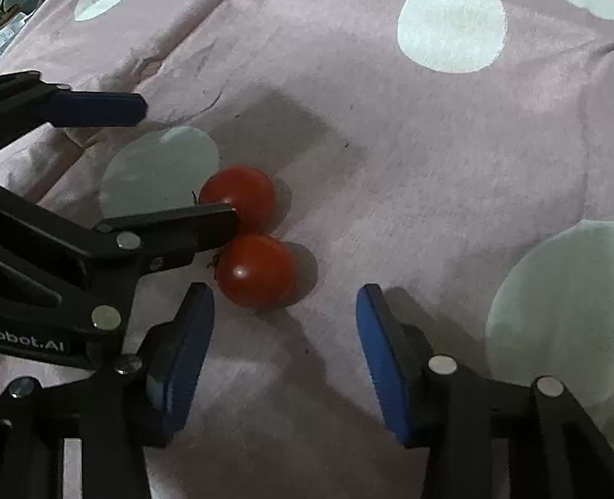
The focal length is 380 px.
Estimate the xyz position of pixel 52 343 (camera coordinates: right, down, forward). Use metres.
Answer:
(-0.059, 0.025, 0.072)

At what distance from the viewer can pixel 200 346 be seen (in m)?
0.102

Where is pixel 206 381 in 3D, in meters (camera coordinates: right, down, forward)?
(-0.037, 0.051, 0.132)

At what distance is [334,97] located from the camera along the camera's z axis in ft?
0.620

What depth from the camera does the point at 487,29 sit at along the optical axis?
0.569ft

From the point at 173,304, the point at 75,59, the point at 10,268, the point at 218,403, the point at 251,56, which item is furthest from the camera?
the point at 75,59

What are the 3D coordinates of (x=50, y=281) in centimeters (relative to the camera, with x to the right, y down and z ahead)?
(-6.3, 1.0, 7.7)

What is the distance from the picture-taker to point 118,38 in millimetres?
262

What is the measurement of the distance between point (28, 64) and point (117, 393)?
0.398m

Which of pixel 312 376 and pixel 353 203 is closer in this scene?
pixel 312 376

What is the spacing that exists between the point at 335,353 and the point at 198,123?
0.144 metres

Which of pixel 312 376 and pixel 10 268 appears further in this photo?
pixel 312 376

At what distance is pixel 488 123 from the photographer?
163mm

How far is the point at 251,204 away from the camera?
14.4 cm

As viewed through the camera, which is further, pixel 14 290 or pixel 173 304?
pixel 173 304

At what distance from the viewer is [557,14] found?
0.191m

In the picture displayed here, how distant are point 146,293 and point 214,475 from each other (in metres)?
0.084

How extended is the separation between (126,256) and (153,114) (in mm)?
142

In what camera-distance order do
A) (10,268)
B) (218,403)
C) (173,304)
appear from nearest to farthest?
1. (10,268)
2. (218,403)
3. (173,304)

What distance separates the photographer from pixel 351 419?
118 mm

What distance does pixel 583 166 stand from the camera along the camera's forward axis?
4.81 inches

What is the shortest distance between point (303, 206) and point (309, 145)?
0.115ft

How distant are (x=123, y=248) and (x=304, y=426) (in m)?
0.082
